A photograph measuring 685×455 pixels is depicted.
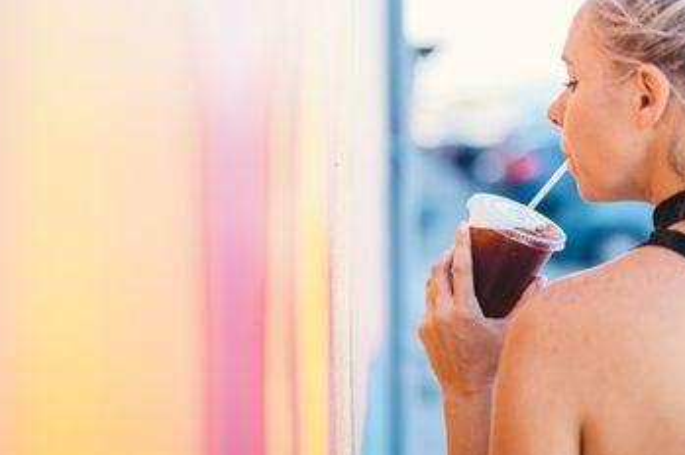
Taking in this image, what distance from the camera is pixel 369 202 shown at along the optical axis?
9.92ft

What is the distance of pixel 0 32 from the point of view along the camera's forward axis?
70 centimetres

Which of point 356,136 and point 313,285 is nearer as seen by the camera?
point 313,285

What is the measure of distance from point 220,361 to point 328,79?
2.67 feet

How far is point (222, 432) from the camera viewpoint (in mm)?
1164

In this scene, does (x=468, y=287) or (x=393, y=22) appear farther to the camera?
(x=393, y=22)

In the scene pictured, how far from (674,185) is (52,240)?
2.87ft

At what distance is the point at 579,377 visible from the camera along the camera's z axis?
46.7 inches

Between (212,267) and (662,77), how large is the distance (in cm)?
64

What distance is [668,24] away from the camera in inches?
50.6

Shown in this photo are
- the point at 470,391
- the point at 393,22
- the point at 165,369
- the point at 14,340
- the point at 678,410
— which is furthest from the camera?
the point at 393,22

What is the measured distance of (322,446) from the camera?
1.75 metres

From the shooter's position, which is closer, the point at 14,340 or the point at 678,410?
the point at 14,340

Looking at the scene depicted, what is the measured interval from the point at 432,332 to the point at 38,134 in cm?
86

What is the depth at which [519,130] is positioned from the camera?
57.5 feet

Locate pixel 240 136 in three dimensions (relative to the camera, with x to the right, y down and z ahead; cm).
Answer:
(-13, -11, 124)

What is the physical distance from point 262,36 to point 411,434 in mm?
4762

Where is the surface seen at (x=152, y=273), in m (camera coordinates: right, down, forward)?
(-0.18, 0.04, 0.96)

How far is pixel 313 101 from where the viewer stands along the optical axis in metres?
1.66

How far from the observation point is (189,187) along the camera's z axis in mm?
1045

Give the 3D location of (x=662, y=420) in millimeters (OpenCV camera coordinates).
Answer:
(381, 230, 1187)

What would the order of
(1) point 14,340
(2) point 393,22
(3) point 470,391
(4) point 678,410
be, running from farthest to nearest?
(2) point 393,22, (3) point 470,391, (4) point 678,410, (1) point 14,340

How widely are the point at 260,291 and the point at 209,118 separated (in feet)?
1.02
